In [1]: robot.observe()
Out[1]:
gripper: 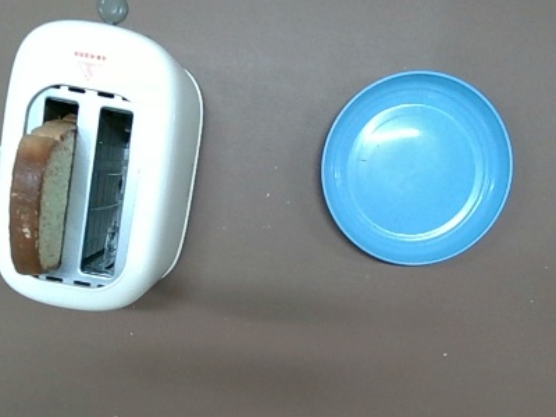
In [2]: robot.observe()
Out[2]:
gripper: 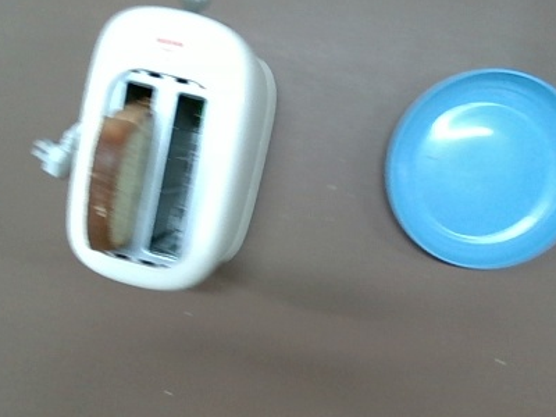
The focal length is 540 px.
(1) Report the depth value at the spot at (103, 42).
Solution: About 42.1 centimeters.
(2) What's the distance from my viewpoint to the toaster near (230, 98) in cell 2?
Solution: Its depth is about 41.8 centimeters.
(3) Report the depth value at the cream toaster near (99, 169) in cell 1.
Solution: I'd estimate 43.1 centimeters.
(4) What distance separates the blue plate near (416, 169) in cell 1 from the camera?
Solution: About 57.7 centimeters.
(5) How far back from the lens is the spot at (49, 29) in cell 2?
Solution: 58.3 centimeters from the camera.
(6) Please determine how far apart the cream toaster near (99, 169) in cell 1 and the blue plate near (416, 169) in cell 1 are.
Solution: Around 32.3 centimeters.
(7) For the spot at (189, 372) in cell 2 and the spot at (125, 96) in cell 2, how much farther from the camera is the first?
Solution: Around 18.2 centimeters deeper.
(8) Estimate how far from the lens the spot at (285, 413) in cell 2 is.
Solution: Roughly 60.7 centimeters from the viewpoint.
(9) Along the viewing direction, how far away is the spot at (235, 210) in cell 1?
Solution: I'd say 57.9 centimeters.
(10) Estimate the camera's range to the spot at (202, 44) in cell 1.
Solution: I'd estimate 56.6 centimeters.
